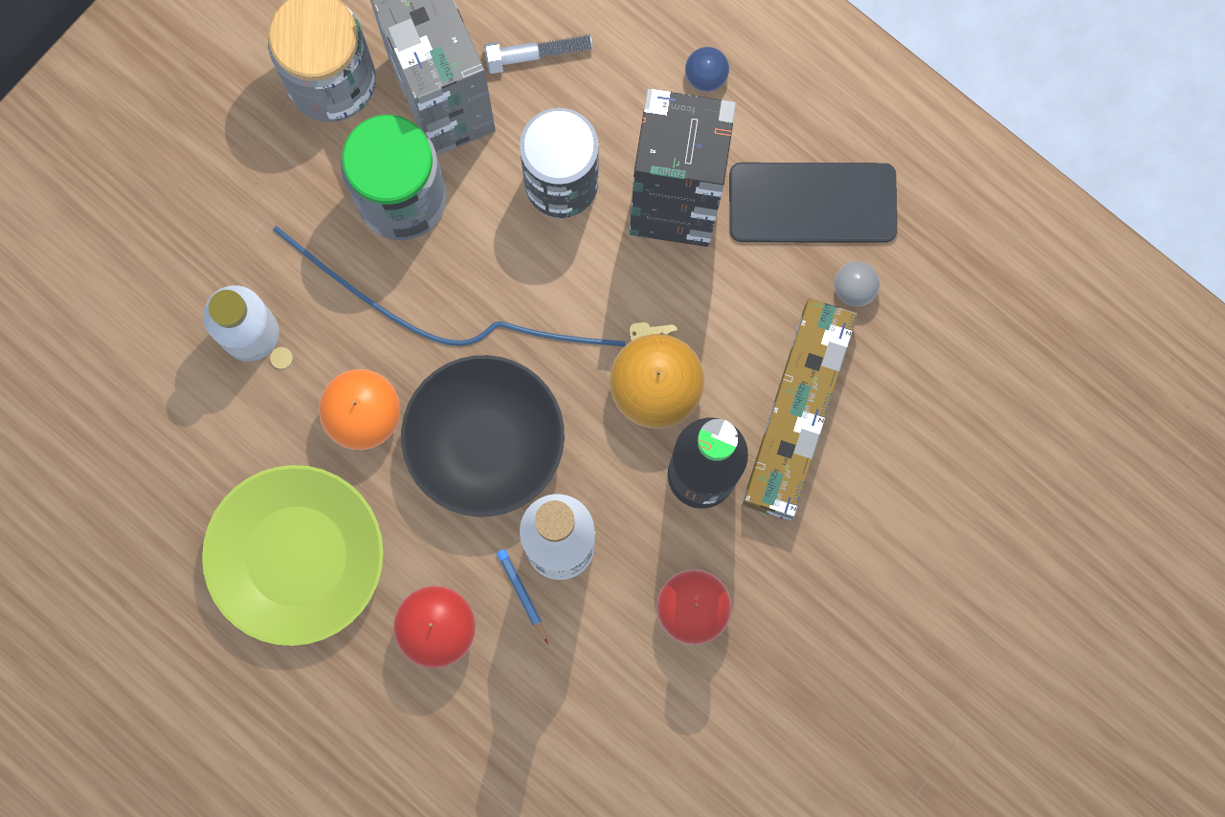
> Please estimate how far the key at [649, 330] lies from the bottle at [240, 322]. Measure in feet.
Around 1 foot, point to point.
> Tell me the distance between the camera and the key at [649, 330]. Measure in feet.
Looks like 6 feet.
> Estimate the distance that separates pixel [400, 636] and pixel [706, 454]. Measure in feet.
Roughly 1 foot.
